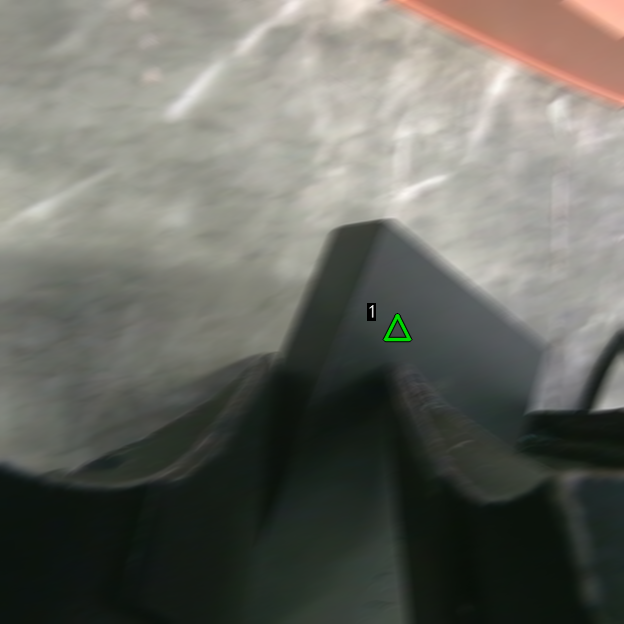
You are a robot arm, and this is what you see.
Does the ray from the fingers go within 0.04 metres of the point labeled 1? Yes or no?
yes
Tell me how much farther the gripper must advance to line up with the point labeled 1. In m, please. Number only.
0.013
